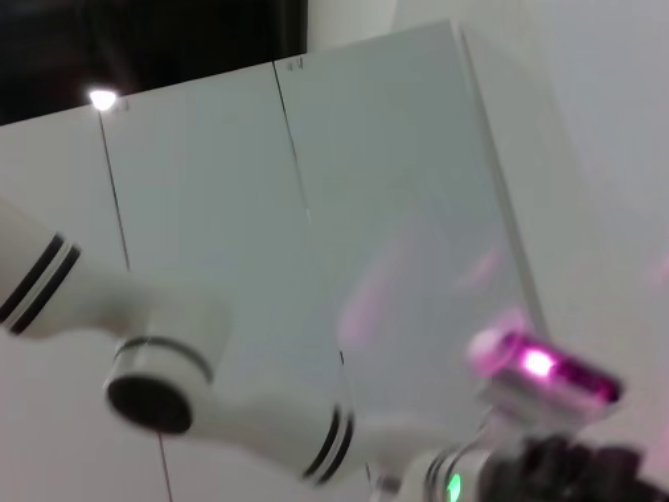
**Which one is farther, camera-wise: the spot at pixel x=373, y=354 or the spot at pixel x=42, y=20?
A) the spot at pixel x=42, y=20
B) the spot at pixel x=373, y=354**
A)

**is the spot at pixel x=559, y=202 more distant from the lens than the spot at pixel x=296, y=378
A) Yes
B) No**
B)

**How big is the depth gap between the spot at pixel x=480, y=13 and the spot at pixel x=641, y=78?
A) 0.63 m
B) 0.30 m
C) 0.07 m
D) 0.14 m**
A)

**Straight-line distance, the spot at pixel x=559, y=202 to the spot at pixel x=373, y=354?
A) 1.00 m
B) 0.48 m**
B)

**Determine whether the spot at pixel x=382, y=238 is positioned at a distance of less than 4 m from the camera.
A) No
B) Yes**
B)

